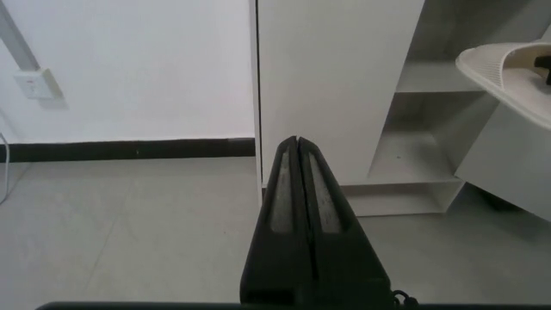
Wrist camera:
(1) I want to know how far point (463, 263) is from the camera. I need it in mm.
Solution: About 609 mm.
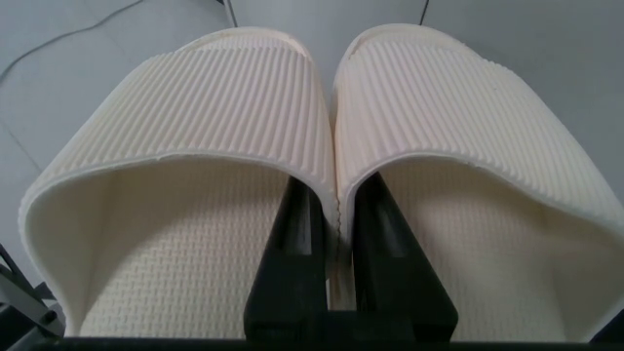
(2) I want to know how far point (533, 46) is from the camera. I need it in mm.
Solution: About 372 mm.
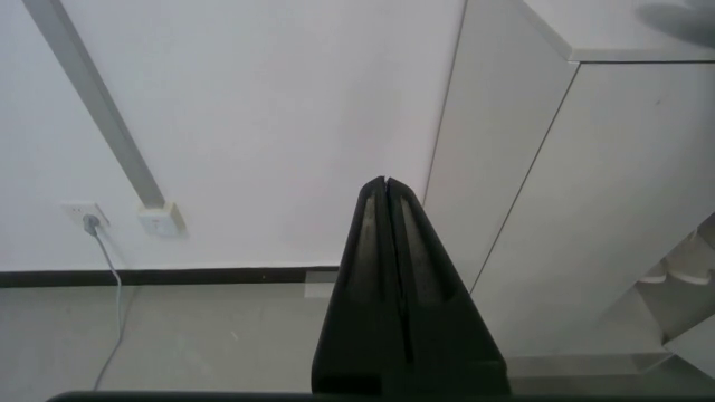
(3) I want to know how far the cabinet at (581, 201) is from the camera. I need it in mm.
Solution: About 349 mm.
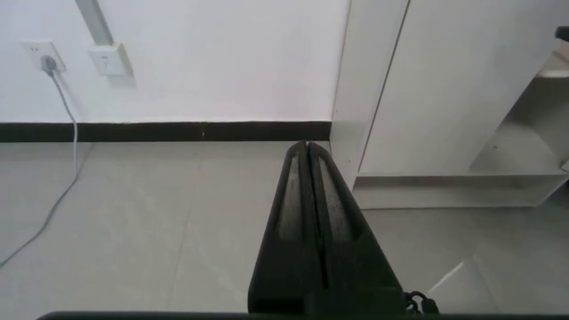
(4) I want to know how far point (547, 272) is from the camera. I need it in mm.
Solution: About 588 mm.
